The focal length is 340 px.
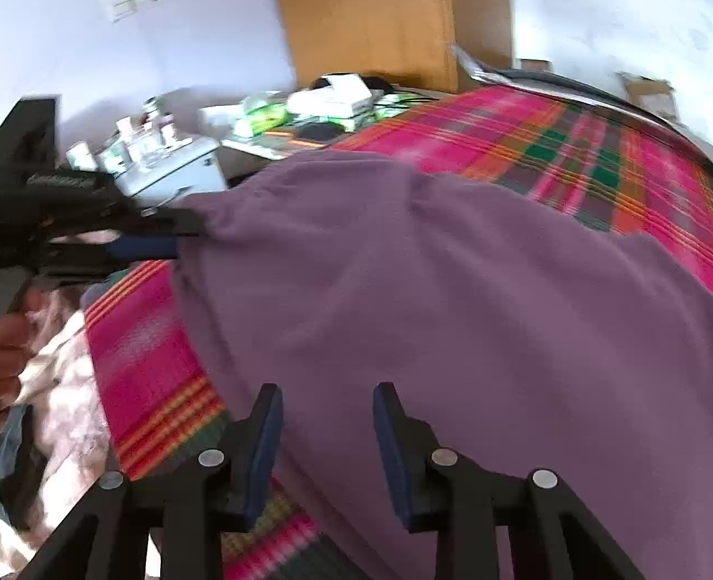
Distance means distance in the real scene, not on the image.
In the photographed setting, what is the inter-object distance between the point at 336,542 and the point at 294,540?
18 mm

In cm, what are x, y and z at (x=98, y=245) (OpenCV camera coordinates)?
(-17.1, -3.2, 17.8)

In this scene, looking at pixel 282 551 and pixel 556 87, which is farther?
pixel 556 87

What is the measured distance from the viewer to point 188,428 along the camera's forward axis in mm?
142

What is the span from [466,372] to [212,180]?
93.0 centimetres

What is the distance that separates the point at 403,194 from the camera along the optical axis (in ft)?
0.630

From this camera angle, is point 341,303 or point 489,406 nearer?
point 489,406

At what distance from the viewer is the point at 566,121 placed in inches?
14.82

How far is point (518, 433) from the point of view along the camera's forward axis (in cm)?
10.9

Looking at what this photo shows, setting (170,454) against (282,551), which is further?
(170,454)

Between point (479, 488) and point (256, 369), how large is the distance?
0.375 feet

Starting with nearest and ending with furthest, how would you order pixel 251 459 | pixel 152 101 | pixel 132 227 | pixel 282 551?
pixel 251 459, pixel 282 551, pixel 132 227, pixel 152 101

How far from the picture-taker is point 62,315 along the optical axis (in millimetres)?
530

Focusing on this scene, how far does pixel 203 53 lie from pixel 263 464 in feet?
4.832

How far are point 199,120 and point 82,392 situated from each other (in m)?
1.051

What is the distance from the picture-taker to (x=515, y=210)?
183 mm

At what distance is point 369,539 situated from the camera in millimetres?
96

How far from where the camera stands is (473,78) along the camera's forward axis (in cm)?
54.7

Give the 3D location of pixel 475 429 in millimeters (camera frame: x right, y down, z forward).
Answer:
(46, 52, 115)

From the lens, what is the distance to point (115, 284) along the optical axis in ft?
0.763

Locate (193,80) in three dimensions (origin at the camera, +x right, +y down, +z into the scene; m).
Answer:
(-0.621, -0.841, 1.044)

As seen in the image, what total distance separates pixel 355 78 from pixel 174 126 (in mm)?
634

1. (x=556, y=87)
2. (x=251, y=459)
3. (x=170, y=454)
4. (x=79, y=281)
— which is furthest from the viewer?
(x=556, y=87)
